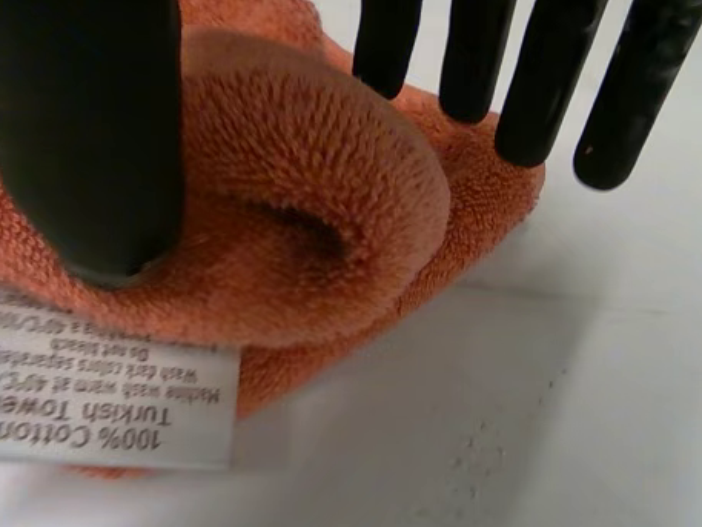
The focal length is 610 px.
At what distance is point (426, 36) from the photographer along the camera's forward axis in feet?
0.973

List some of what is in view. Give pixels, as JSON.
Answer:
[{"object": "white care label", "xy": [74, 395]}]

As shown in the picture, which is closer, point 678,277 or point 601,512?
point 601,512

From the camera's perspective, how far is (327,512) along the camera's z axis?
0.454 ft

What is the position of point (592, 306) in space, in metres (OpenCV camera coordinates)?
(0.079, 0.014, 0.195)

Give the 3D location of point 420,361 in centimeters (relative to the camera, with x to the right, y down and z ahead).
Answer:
(1.9, 2.7, 16.9)

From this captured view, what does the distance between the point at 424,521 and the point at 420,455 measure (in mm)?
16

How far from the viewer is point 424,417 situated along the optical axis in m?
0.158

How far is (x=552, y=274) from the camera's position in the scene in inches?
7.92

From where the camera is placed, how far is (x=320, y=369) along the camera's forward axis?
0.159 meters

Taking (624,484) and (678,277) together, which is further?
(678,277)

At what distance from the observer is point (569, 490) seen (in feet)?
0.496

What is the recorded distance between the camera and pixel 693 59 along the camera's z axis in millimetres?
349

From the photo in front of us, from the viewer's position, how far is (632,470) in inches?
6.21

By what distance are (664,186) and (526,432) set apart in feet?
0.483

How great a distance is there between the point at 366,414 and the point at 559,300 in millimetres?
79

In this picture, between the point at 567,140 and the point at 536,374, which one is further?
the point at 567,140

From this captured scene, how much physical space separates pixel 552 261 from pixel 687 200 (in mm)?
87
